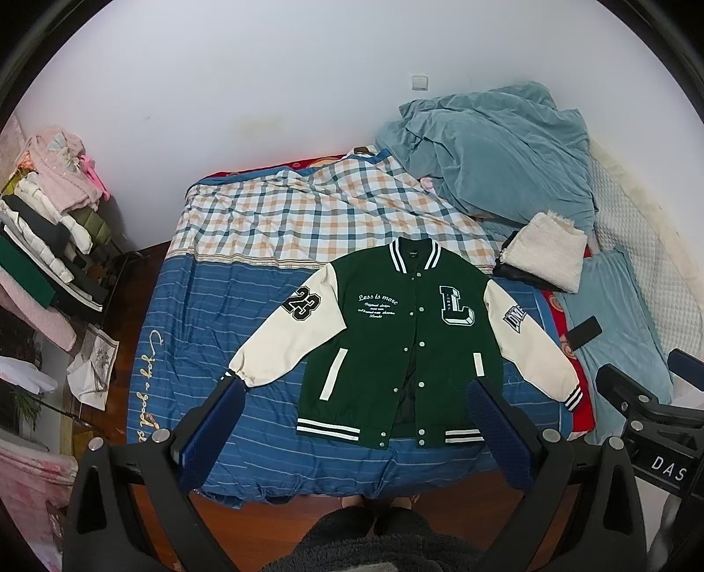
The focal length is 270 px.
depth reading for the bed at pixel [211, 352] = 766 mm
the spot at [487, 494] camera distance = 864 mm
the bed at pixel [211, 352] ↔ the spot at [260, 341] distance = 178 mm
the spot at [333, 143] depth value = 1274 mm
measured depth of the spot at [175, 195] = 1375 mm
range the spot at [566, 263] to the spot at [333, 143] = 1234 mm
